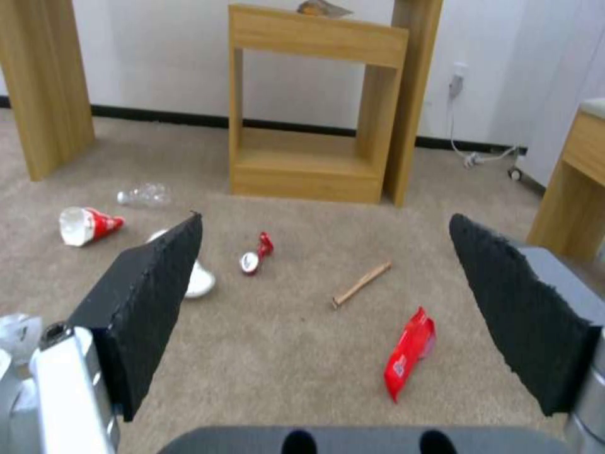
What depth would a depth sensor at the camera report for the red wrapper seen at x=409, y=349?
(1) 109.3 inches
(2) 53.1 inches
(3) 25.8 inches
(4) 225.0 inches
(3) 25.8 inches
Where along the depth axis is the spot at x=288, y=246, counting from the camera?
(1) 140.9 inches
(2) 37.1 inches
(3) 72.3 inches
(2) 37.1 inches
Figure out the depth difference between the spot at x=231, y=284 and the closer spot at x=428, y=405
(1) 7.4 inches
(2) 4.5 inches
(1) 7.4 inches
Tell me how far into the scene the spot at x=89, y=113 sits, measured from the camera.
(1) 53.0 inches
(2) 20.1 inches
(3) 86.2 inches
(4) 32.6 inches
(1) 53.0 inches
